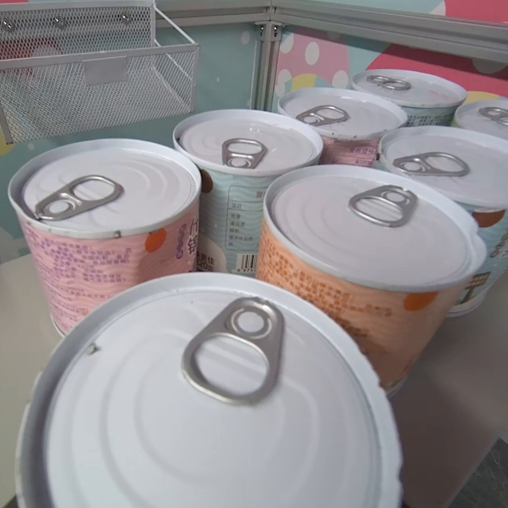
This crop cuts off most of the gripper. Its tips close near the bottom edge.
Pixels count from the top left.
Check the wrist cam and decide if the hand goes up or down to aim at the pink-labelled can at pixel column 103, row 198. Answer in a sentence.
To point right at the pink-labelled can at pixel column 103, row 198, the image-frame shift for the gripper is up.
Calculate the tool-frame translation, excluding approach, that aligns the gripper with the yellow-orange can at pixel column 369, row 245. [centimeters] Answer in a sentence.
Aligning the claw with the yellow-orange can at pixel column 369, row 245 in the gripper frame takes 5.6 centimeters right and 4.7 centimeters up.
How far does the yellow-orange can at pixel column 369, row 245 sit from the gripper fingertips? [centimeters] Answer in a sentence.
From the fingertips, the distance to the yellow-orange can at pixel column 369, row 245 comes to 8.5 centimeters.
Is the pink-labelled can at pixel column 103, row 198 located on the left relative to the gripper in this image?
Yes.
